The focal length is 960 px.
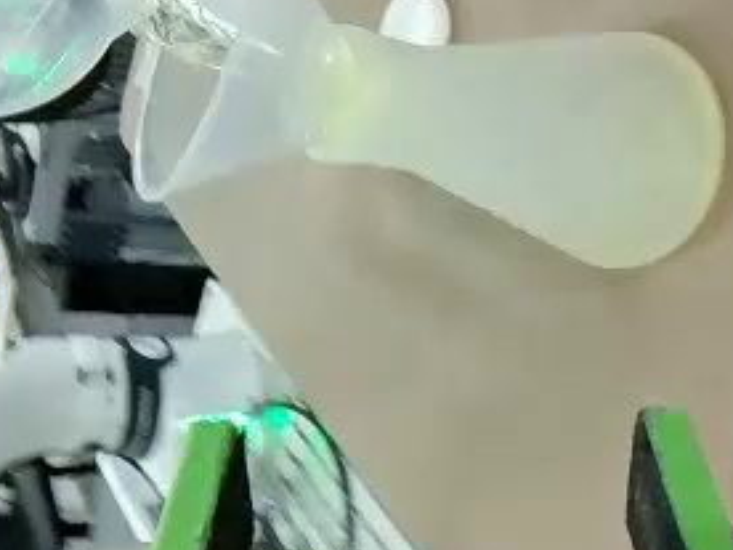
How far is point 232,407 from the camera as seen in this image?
0.96 m

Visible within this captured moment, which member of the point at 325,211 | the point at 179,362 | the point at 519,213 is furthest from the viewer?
the point at 179,362

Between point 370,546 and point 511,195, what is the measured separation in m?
0.55

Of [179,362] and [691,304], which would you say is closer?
[691,304]

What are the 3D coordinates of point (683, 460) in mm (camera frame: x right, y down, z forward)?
(43, 26, 126)

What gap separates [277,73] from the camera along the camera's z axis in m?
0.29

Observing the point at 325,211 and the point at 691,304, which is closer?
the point at 691,304

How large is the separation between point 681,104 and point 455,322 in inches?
7.91

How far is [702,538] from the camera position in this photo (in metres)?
0.11

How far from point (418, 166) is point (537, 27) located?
0.608ft

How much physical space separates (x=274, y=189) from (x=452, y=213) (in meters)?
0.21

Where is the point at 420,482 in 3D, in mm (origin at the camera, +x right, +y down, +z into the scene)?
(31, 120, 545)

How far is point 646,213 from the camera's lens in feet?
1.23

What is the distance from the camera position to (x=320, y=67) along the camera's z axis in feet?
0.99

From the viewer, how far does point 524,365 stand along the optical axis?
0.48 metres

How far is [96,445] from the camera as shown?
92.1 centimetres

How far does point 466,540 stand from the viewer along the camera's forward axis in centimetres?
50.7

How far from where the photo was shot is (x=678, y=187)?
37.0cm

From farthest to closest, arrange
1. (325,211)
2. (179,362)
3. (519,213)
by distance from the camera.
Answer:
(179,362)
(325,211)
(519,213)

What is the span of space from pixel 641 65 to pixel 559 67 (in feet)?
0.15

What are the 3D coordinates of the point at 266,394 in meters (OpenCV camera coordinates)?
(-0.102, 0.122, 0.971)

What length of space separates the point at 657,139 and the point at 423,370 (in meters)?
0.23
